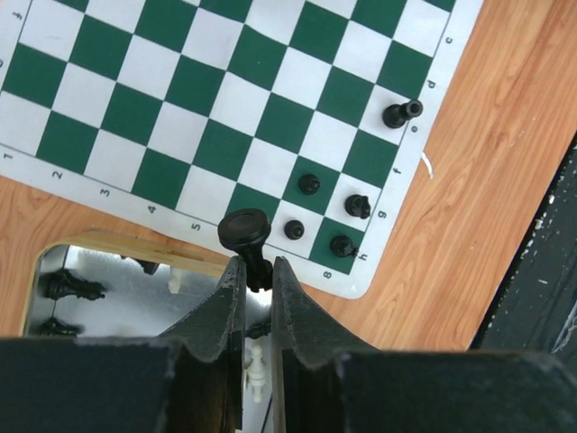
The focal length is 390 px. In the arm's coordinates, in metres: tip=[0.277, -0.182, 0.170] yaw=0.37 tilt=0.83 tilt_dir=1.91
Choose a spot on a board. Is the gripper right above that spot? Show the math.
Board: pixel (160, 108)
Going straight down, the gripper lands at: (252, 230)
Gap right in the image ~ -0.071 m
Gap up in the image ~ 0.092 m
Image right, in the arm's axes = (cos(yaw), sin(yaw)) = (cos(0.37), sin(0.37)) = (0.932, 0.362)
Image up, in the arm's axes = (-sin(yaw), cos(yaw)) = (-0.362, 0.932)
Move = gap right * image right + gap up * image up = -0.071 * (0.932, 0.362) + 0.092 * (-0.362, 0.932) = (-0.099, 0.060) m
New position = tip + move = (0.277, -0.182) + (-0.099, 0.060) = (0.178, -0.122) m
Length of the move = sqrt((-0.099)**2 + 0.060**2) = 0.116 m
Lined up (within 0.02 m)? 0.116 >= 0.02, so no
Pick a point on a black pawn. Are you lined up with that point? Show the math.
Black pawn: pixel (402, 112)
Going straight down, the gripper lands at: (252, 230)
Gap right in the image ~ 0.105 m
Gap up in the image ~ 0.089 m
Image right, in the arm's axes = (cos(yaw), sin(yaw)) = (cos(0.37), sin(0.37)) = (0.932, 0.362)
Image up, in the arm's axes = (-sin(yaw), cos(yaw)) = (-0.362, 0.932)
Move = gap right * image right + gap up * image up = 0.105 * (0.932, 0.362) + 0.089 * (-0.362, 0.932) = (0.066, 0.121) m
New position = tip + move = (0.277, -0.182) + (0.066, 0.121) = (0.343, -0.061) m
Length of the move = sqrt(0.066**2 + 0.121**2) = 0.138 m
Lined up (within 0.02 m)? 0.138 >= 0.02, so no
